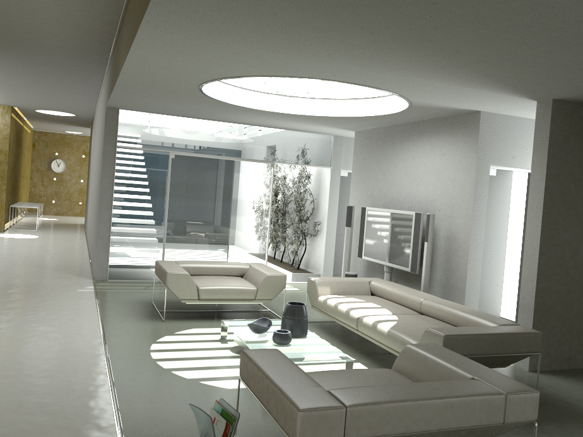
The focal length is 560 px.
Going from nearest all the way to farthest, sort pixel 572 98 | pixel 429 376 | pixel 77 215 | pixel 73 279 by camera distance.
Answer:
1. pixel 429 376
2. pixel 572 98
3. pixel 73 279
4. pixel 77 215

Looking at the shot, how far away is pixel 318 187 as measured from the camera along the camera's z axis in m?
10.6

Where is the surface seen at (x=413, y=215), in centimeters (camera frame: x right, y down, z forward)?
(157, -4, 715)

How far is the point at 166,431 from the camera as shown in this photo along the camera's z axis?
3620mm

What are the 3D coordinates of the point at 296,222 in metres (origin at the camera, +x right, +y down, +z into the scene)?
(0.10, 0.07, 10.73)

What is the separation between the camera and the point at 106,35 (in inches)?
265

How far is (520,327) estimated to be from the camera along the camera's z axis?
480 cm

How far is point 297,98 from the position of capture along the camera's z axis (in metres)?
7.76

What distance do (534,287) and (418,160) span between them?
8.51ft

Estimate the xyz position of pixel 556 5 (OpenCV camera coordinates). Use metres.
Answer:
(1.43, -1.15, 2.98)

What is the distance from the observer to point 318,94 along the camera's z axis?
7710 millimetres

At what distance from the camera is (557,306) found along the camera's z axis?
18.4 ft

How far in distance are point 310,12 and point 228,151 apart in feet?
20.0

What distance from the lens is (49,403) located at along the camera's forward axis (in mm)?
3931

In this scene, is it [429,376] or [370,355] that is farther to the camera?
[370,355]

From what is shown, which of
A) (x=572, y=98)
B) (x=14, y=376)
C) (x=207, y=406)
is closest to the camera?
(x=207, y=406)

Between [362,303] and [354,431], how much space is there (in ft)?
11.4

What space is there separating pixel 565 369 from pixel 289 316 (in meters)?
2.89

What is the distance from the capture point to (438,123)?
23.4 feet

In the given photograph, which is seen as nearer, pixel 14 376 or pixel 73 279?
pixel 14 376

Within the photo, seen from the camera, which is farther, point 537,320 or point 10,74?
point 10,74

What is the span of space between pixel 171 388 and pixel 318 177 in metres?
6.73

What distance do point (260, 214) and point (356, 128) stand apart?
7.26 ft
